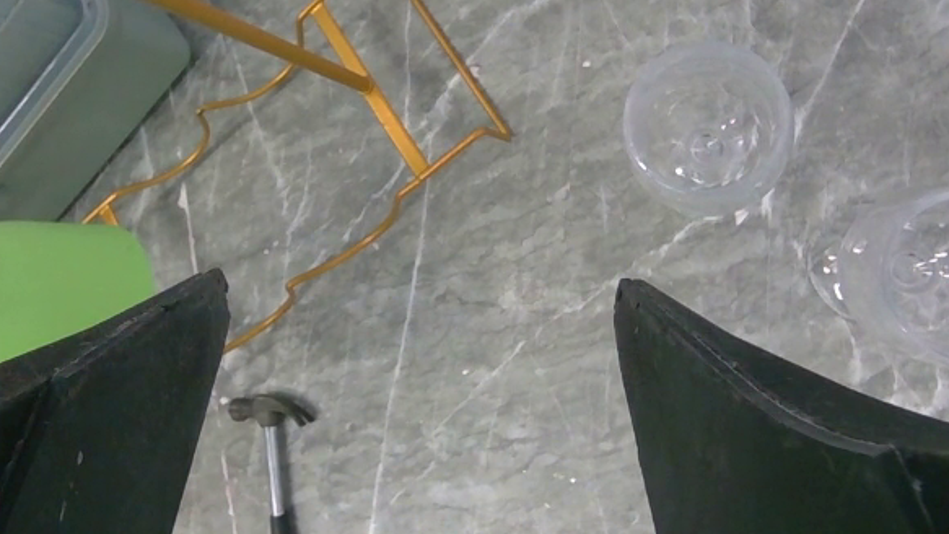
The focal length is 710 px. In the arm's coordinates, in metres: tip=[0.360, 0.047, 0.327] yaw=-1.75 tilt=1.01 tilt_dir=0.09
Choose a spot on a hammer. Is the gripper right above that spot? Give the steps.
Hammer: pixel (271, 407)
Going straight down, the gripper lands at: (638, 270)
Error right in the image ≈ -0.264 m
Error up in the image ≈ -0.103 m
Image right, in the arm's axes = (cos(yaw), sin(yaw)) = (cos(-1.75), sin(-1.75)) = (-0.178, -0.984)
Image up, in the arm's axes = (-sin(yaw), cos(yaw)) = (0.984, -0.178)
Move = error right × image right + error up × image up = -0.264 × (-0.178, -0.984) + (-0.103) × (0.984, -0.178) = (-0.054, 0.278) m
Goal = tip + move = (0.360, 0.047) + (-0.054, 0.278) = (0.306, 0.325) m
Distance to move = √((-0.054)² + 0.278²) = 0.283 m
Lined up (within 0.02 m)? 0.283 ≥ 0.02, so no
